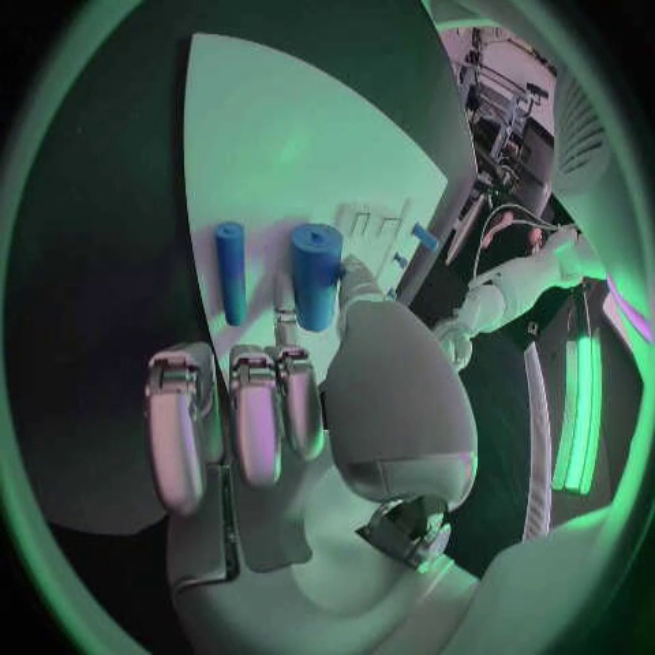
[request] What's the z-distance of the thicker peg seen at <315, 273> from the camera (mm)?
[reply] Maybe 114 millimetres.
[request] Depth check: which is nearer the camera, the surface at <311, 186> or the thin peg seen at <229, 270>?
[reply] Should be the thin peg seen at <229, 270>.
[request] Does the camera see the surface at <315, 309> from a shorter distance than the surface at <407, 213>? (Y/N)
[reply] Y
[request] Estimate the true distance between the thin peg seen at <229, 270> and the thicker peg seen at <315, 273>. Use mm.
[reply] Estimated: 52 millimetres.
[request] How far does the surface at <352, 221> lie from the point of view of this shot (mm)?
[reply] Estimated at 136 millimetres.
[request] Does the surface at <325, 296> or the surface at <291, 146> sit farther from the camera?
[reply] Farther: the surface at <325, 296>
